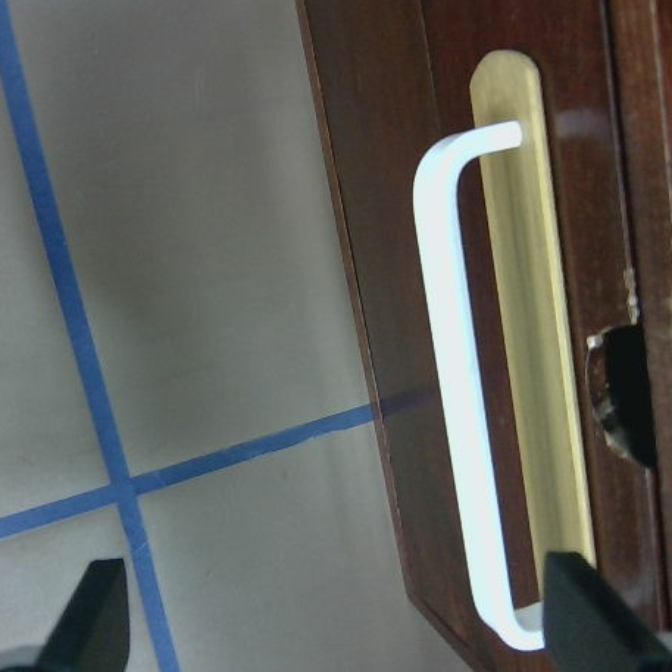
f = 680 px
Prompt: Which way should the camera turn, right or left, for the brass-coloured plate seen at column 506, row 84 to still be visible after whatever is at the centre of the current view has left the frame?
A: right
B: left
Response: A

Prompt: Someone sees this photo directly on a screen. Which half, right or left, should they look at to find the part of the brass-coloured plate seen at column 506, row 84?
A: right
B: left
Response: A

